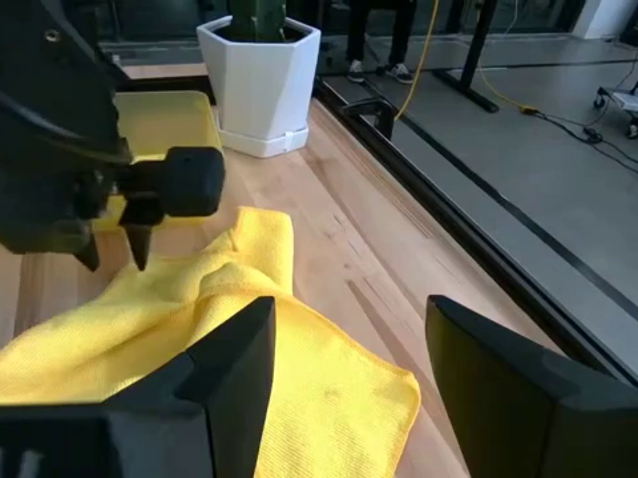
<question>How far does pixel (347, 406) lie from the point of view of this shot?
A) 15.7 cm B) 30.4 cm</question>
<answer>B</answer>
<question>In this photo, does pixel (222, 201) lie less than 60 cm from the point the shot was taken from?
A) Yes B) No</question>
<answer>A</answer>
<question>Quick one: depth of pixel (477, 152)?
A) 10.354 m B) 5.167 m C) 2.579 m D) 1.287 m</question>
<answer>C</answer>
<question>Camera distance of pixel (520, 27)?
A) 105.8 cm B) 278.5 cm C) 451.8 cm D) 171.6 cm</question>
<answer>C</answer>
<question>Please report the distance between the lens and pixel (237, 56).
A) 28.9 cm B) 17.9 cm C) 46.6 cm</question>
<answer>C</answer>
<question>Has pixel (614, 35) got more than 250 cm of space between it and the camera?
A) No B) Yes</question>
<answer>B</answer>
